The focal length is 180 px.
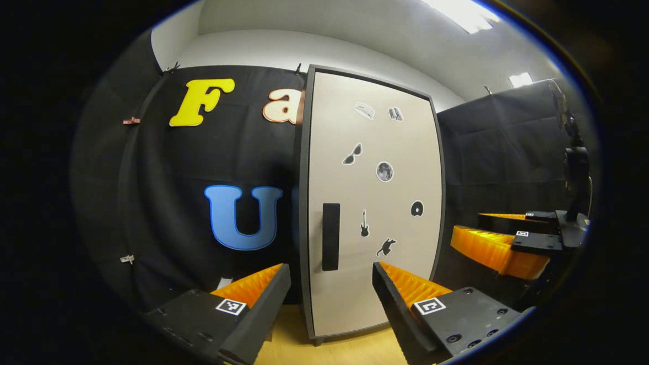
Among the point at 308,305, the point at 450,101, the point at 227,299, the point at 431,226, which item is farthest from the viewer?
the point at 450,101

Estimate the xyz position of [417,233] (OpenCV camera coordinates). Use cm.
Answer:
(23.1, 14.4, 37.8)

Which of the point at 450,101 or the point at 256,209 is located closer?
the point at 256,209

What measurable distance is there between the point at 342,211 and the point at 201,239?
645 millimetres

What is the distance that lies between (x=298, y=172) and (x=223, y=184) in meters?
0.472

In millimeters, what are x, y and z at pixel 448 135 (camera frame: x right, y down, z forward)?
(909, -391, 1020)

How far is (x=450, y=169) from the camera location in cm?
100.2

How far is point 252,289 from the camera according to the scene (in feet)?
0.303

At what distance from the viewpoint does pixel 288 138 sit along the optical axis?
0.762m

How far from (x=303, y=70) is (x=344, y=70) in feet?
2.089

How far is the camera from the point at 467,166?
888mm

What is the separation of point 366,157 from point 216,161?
61.0 centimetres

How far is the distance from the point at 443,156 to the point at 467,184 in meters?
0.773

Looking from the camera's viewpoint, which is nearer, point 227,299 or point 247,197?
point 227,299

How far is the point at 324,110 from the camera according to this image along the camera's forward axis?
13.56 inches

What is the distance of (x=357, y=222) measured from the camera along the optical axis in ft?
1.119

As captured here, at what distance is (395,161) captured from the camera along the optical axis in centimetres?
37.3

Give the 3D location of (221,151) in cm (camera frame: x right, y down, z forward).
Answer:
(-43.8, -14.6, 64.5)

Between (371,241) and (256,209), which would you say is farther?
(256,209)

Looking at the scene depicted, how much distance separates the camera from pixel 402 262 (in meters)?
0.364

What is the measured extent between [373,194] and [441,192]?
0.720ft

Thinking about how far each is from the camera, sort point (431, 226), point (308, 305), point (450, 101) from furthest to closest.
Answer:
1. point (450, 101)
2. point (431, 226)
3. point (308, 305)

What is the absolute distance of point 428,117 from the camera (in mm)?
415
